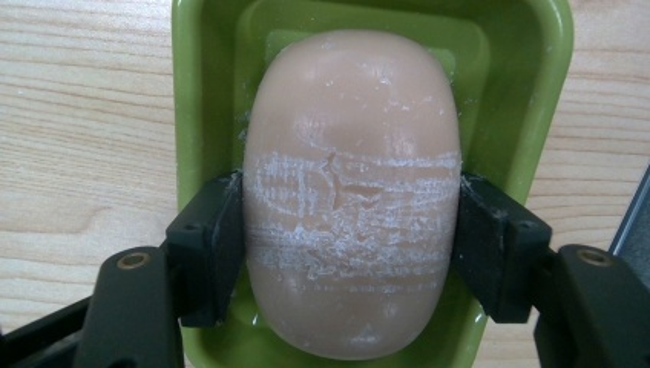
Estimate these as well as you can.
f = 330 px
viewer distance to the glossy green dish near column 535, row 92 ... 3.1 inches
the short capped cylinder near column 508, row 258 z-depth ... No short capped cylinder in this image
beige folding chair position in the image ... No beige folding chair in view
